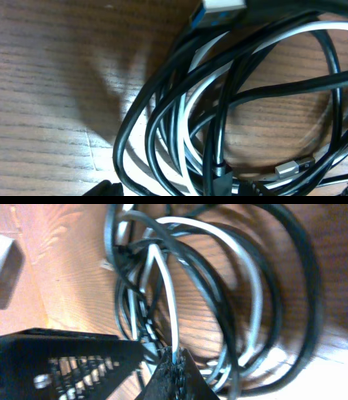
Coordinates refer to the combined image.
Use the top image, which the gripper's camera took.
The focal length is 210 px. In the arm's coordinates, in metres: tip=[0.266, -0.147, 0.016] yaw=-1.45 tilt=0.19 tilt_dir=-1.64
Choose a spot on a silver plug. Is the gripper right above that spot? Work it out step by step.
Silver plug: pixel (294, 169)
Spot straight below the gripper: (173, 168)
Offset right in the image ≈ 0.080 m
Offset up in the image ≈ -0.020 m
Image right, in the arm's axes = (cos(yaw), sin(yaw)) = (cos(-1.45), sin(-1.45)) = (0.121, -0.993)
Image up, in the arm's axes = (-sin(yaw), cos(yaw)) = (0.993, 0.121)
Move = offset right · image right + offset up · image up = 0.080 · (0.121, -0.993) + (-0.020) · (0.993, 0.121) = (-0.010, -0.082) m
New position = tip + move = (0.266, -0.147) + (-0.010, -0.082) = (0.256, -0.229) m
Distance to move = √((-0.010)² + (-0.082)²) = 0.083 m
Lined up (within 0.02 m)? 0.083 ≥ 0.02, so no
